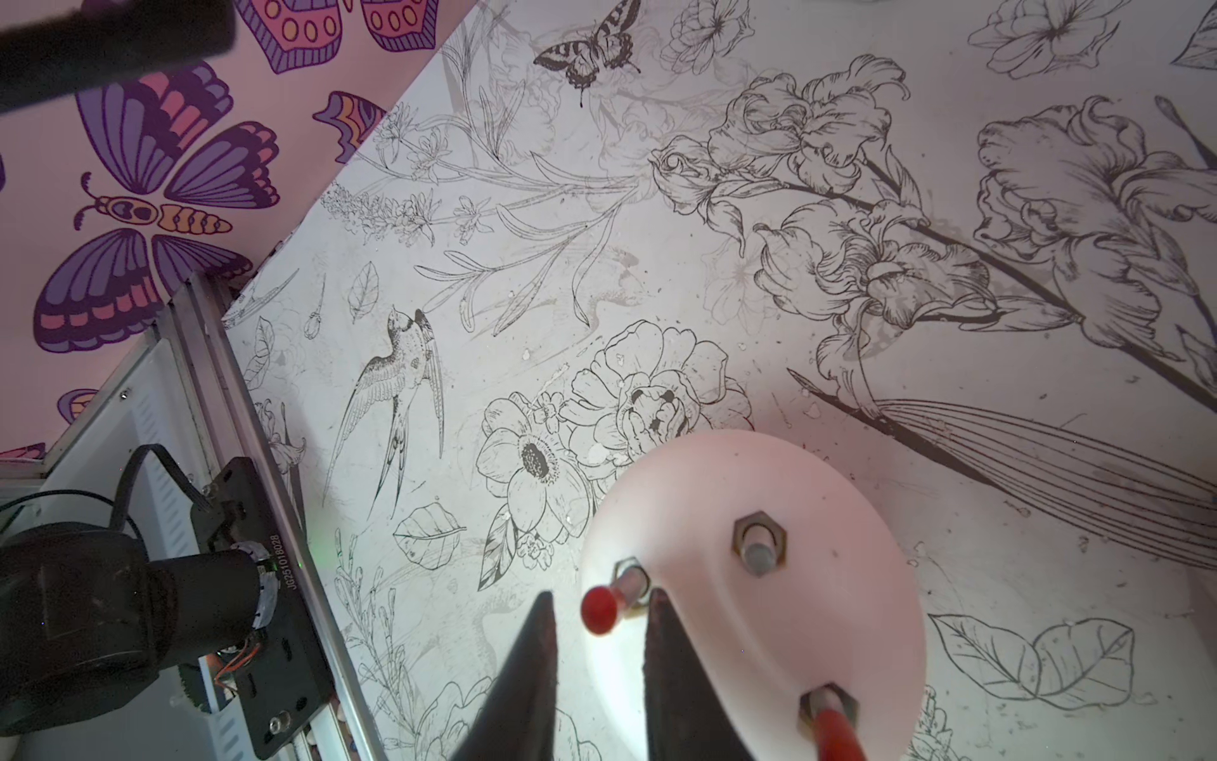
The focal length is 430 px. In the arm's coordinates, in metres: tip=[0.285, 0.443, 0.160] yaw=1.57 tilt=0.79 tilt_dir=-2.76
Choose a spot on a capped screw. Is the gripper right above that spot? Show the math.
Capped screw: at (630, 582)
Spot straight below the gripper: (613, 607)
Gap right in the picture ≈ -0.002 m
Gap up in the picture ≈ 0.002 m
Picture right, in the arm's axes = (cos(yaw), sin(yaw)) = (cos(1.57), sin(1.57)) = (0.001, 1.000)
Picture up, in the arm's axes = (-sin(yaw), cos(yaw)) = (-1.000, 0.001)
Move = gap right × picture right + gap up × picture up = -0.002 × (0.001, 1.000) + 0.002 × (-1.000, 0.001) = (-0.002, -0.002) m
Target = tip + move = (0.285, 0.443) + (-0.002, -0.002) = (0.283, 0.441) m
Length of the move = √((-0.002)² + (-0.002)²) = 0.003 m
Lined up (within 0.02 m)? 0.003 < 0.02, so yes
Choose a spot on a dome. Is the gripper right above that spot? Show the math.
Dome: at (757, 631)
Spot straight below the gripper: (613, 607)
Gap right in the picture ≈ 0.032 m
Gap up in the picture ≈ -0.007 m
Picture right, in the arm's axes = (cos(yaw), sin(yaw)) = (cos(1.57), sin(1.57)) = (0.001, 1.000)
Picture up, in the arm's axes = (-sin(yaw), cos(yaw)) = (-1.000, 0.001)
Move = gap right × picture right + gap up × picture up = 0.032 × (0.001, 1.000) + (-0.007) × (-1.000, 0.001) = (0.007, 0.032) m
Target = tip + move = (0.285, 0.443) + (0.007, 0.032) = (0.292, 0.475) m
Length of the move = √(0.007² + 0.032²) = 0.033 m
Lined up (within 0.02 m)? 0.033 ≥ 0.02, so no
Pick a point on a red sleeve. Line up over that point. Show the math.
Red sleeve: at (834, 728)
Spot straight below the gripper: (613, 607)
Gap right in the picture ≈ 0.047 m
Gap up in the picture ≈ -0.022 m
Picture right, in the arm's axes = (cos(yaw), sin(yaw)) = (cos(1.57), sin(1.57)) = (0.001, 1.000)
Picture up, in the arm's axes = (-sin(yaw), cos(yaw)) = (-1.000, 0.001)
Move = gap right × picture right + gap up × picture up = 0.047 × (0.001, 1.000) + (-0.022) × (-1.000, 0.001) = (0.022, 0.047) m
Target = tip + move = (0.285, 0.443) + (0.022, 0.047) = (0.307, 0.490) m
Length of the move = √(0.022² + 0.047²) = 0.052 m
Lined up before moving (within 0.02 m)? 0.052 ≥ 0.02, so no
